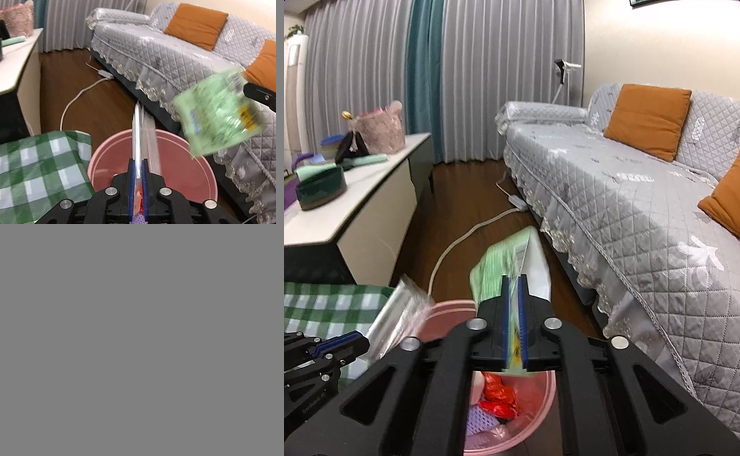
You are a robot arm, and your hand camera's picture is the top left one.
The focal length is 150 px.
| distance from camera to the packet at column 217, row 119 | 16.8 centimeters. |
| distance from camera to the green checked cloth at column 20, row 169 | 15.2 centimeters. |
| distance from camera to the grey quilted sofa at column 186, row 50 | 59.6 centimeters. |
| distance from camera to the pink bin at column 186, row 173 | 32.2 centimeters. |
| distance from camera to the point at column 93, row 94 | 92.2 centimeters. |
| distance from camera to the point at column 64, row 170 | 17.4 centimeters. |
